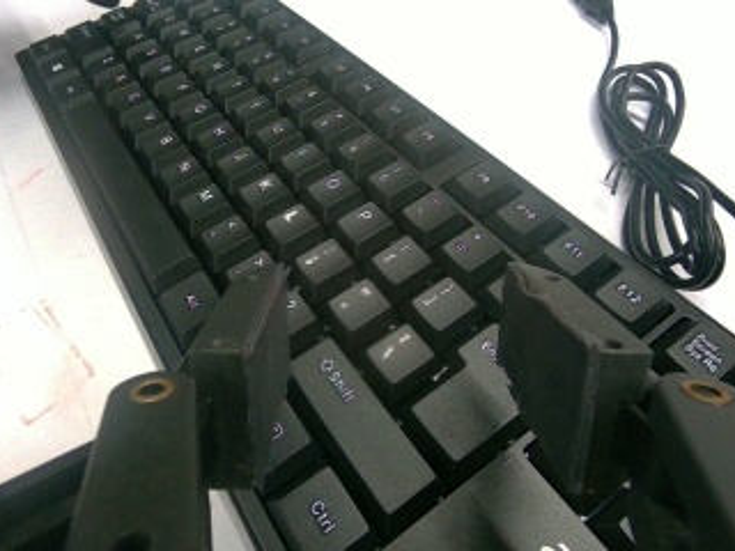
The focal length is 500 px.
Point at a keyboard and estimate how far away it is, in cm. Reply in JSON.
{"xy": [256, 157], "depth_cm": 18.1}
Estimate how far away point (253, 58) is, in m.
0.22
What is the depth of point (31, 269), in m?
0.18
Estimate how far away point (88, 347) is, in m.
0.16
